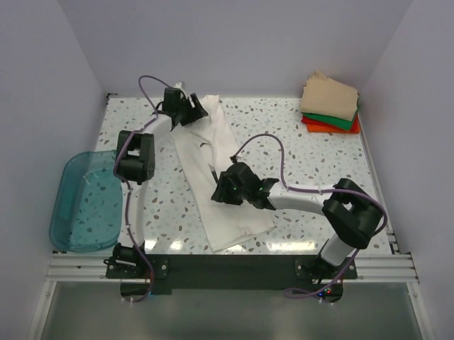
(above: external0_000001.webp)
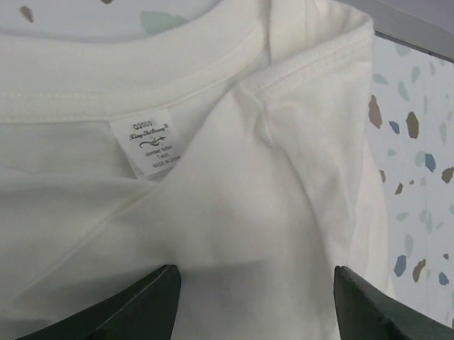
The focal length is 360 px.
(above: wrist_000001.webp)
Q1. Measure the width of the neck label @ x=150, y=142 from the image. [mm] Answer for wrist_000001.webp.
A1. That'd be about 23 mm.

